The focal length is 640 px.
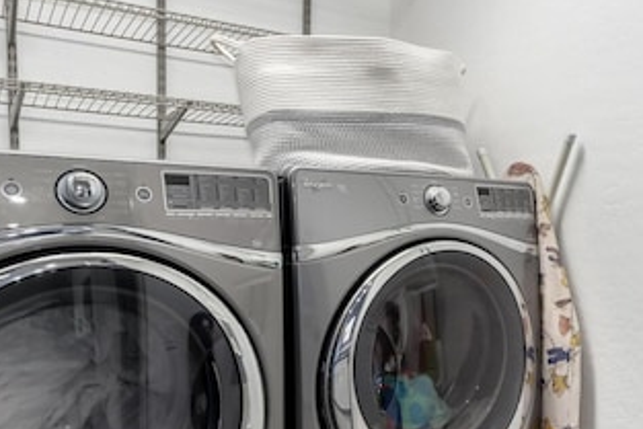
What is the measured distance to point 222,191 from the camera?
1171 mm

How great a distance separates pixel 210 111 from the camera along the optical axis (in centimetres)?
206

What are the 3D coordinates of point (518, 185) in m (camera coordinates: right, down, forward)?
(0.46, -0.07, 1.45)

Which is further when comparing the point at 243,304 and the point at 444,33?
the point at 444,33

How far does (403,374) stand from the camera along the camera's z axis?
1.29m

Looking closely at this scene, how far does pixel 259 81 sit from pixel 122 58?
0.71 m

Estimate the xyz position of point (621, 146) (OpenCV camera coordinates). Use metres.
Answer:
(0.65, -0.15, 1.32)

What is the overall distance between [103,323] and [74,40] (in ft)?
3.70

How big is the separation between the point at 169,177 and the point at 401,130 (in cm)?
55

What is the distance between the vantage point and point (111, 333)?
43.3 inches

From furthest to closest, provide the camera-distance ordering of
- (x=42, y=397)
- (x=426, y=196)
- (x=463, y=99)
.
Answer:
(x=463, y=99) → (x=426, y=196) → (x=42, y=397)

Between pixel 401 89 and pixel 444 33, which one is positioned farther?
pixel 444 33

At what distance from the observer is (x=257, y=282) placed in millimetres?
1166

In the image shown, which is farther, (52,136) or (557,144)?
(52,136)

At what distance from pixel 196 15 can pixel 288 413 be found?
133 centimetres

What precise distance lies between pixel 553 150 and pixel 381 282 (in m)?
0.60

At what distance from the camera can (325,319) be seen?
120cm

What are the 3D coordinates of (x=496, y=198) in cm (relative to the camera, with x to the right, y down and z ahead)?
(40, -4, 141)

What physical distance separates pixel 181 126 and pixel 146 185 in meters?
0.98

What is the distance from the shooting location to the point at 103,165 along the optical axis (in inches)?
43.3

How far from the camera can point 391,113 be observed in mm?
1441

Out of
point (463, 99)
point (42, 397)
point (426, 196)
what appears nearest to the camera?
point (42, 397)

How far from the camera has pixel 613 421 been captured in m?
1.32
